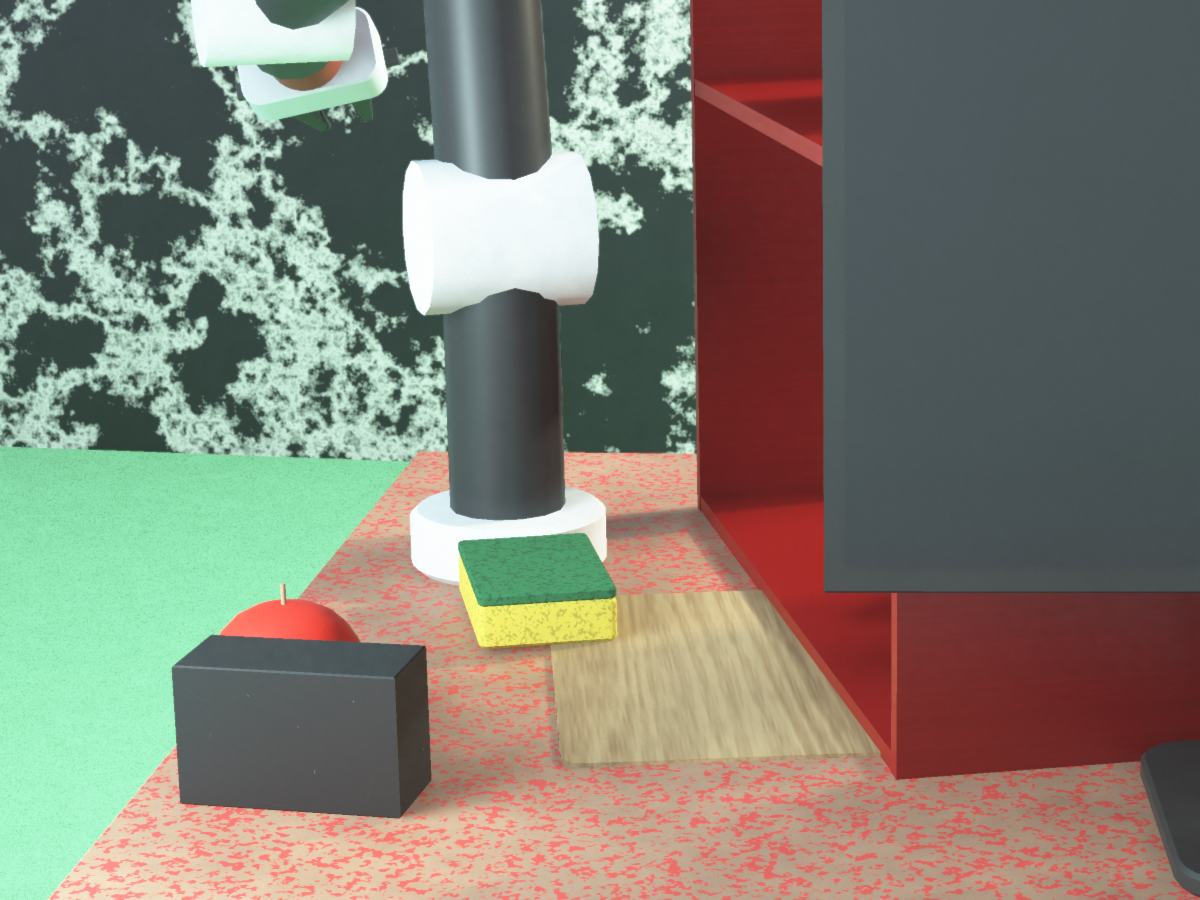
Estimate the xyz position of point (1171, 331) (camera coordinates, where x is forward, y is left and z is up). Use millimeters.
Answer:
(1101, -235, 49)

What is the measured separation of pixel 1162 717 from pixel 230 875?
43.2 centimetres

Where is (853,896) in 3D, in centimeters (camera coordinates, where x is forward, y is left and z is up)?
(109.3, -10.4, -18.2)

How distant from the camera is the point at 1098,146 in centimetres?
108.6

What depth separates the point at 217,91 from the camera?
15.404 ft

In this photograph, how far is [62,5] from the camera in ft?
15.506

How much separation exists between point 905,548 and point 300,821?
0.295m

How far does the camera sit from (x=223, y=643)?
1.226 m

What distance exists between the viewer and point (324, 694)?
1181mm

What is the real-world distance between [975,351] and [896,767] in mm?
217

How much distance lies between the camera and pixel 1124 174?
3.568ft

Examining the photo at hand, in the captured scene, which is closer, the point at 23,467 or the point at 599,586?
the point at 599,586

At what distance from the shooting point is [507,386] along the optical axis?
152.5 cm

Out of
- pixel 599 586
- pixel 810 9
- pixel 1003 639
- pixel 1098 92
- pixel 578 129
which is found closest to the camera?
pixel 1098 92

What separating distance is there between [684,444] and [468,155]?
10.340 ft

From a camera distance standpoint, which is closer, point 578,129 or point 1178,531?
point 1178,531

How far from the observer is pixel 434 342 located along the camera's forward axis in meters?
4.709

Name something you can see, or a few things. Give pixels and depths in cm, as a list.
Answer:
- box (302, 725): 118.8 cm
